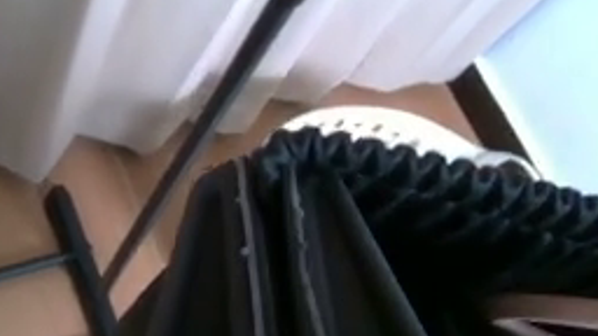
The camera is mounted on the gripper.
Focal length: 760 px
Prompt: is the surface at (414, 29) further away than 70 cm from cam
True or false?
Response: True

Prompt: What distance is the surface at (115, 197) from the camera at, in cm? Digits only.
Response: 131.1

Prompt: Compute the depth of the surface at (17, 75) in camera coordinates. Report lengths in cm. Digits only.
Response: 102.9

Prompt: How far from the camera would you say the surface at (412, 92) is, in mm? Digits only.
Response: 1797

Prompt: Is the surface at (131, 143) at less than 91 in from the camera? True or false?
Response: True

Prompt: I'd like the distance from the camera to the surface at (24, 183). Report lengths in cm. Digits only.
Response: 124.9

